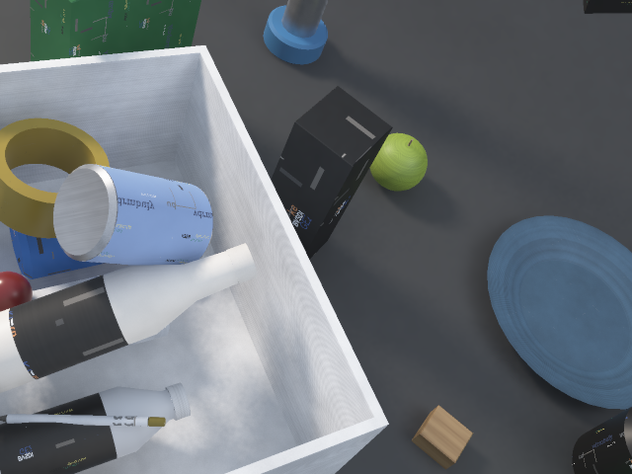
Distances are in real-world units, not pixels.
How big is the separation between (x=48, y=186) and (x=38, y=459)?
31.0 cm

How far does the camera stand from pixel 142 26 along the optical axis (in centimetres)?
75.7

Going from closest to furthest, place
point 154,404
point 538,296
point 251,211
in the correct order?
point 154,404
point 251,211
point 538,296

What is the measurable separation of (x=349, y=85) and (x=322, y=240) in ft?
0.937

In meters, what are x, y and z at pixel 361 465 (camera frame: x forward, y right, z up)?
(0.731, 0.044, -0.221)

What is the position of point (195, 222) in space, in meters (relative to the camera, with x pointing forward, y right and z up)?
(0.615, -0.098, 0.012)

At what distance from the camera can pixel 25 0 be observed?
0.927 metres

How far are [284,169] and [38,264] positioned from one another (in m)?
0.242

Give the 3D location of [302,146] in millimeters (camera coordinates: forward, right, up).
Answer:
(686, -12, 82)

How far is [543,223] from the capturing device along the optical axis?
0.954m

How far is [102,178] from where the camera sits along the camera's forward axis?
558 mm

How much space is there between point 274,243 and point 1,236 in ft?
0.930

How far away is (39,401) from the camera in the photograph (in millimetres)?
671

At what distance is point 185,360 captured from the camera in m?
0.732

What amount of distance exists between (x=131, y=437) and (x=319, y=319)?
0.182 meters

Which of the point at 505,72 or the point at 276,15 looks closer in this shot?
the point at 276,15

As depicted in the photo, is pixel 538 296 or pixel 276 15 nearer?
pixel 538 296

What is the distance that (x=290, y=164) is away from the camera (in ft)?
2.332

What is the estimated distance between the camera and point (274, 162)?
905 millimetres

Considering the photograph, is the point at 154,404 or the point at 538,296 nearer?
the point at 154,404

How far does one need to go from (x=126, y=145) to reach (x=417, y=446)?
43.3 cm

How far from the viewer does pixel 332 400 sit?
24.86 inches

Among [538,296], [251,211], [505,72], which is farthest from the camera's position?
[505,72]
